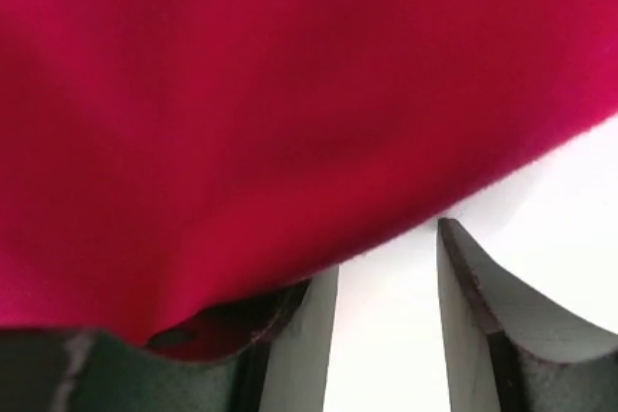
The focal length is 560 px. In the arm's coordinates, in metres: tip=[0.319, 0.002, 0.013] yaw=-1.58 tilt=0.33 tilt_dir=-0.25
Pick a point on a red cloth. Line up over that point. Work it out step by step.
Red cloth: pixel (359, 33)
Spot straight below the gripper: (383, 227)
Gap right in the picture ≈ -0.005 m
Gap up in the picture ≈ 0.058 m
Picture right, in the arm's axes = (cos(yaw), sin(yaw)) = (cos(-1.58), sin(-1.58)) = (-0.009, -1.000)
Picture up, in the arm's axes = (-sin(yaw), cos(yaw)) = (1.000, -0.009)
Move = gap right × picture right + gap up × picture up = -0.005 × (-0.009, -1.000) + 0.058 × (1.000, -0.009) = (0.058, 0.004) m
Target = tip + move = (0.319, 0.002) + (0.058, 0.004) = (0.377, 0.006) m
Distance to move = √(0.058² + 0.004²) = 0.058 m
Lined up to begin with (within 0.02 m)? 0.058 ≥ 0.02, so no
